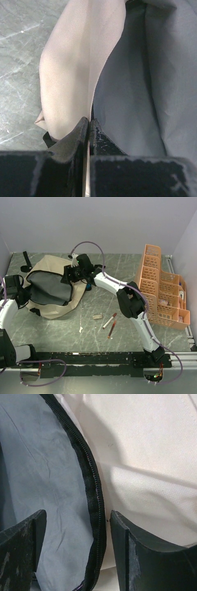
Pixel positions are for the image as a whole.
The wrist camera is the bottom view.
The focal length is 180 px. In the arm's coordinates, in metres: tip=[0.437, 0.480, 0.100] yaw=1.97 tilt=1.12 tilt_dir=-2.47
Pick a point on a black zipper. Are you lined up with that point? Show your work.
Black zipper: pixel (94, 488)
Going straight down, the gripper lands at: (87, 514)
Offset right in the picture ≈ 0.016 m
Offset up in the picture ≈ 0.020 m
Picture right, in the arm's axes = (cos(yaw), sin(yaw)) = (cos(1.97), sin(1.97)) = (-0.389, 0.921)
Picture up, in the arm's axes = (-sin(yaw), cos(yaw)) = (-0.921, -0.389)
Move = offset right · picture right + offset up · picture up = 0.016 · (-0.389, 0.921) + 0.020 · (-0.921, -0.389) = (-0.025, 0.007) m
Goal = tip + move = (0.437, 0.480) + (-0.025, 0.007) = (0.412, 0.487) m
Distance to move = √((-0.025)² + 0.007²) = 0.026 m
Lined up (within 0.02 m)? 0.026 ≥ 0.02, so no
